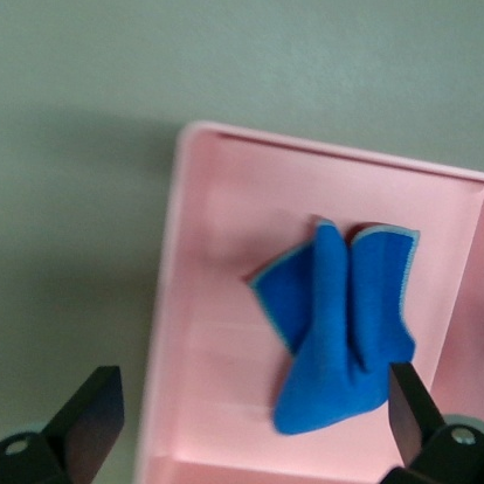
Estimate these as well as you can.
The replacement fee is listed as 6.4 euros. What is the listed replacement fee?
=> 6.4 euros.
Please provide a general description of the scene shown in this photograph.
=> A folded blue cloth with lighter stitched edging lies inside a pink plastic container, which rests on a plain greyish-green surface. Two dark gripper fingers are visible at the lower edges of the image.
To grab the pink bin at (172, 310), do I steer left or right?
=> left
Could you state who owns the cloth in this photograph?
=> The photograph does not indicate who owns the cloth.
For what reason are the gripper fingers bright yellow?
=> They are black, not yellow.
How far is the pink bin at (172, 310) from me, looking through this camera in cm? A rough figure will do.
=> around 29 centimeters
